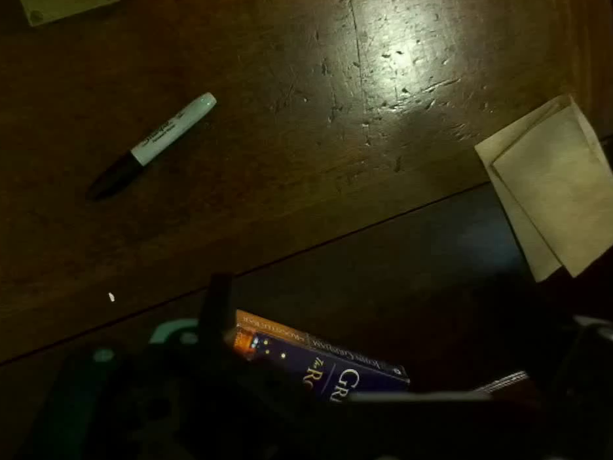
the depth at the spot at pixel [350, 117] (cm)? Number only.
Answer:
44.5
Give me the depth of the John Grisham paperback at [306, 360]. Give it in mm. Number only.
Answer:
459
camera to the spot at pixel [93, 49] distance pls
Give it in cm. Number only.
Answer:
38.3
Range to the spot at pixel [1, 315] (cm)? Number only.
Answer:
41.4
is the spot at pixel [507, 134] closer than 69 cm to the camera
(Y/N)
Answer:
Y
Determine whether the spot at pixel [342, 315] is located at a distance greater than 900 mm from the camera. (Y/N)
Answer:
N
